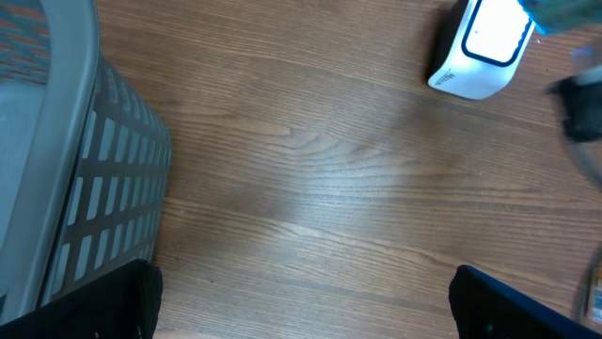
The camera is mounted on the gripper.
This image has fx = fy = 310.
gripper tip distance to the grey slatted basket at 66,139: 0.120 m
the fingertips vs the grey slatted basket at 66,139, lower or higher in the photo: lower
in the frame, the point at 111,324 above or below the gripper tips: below
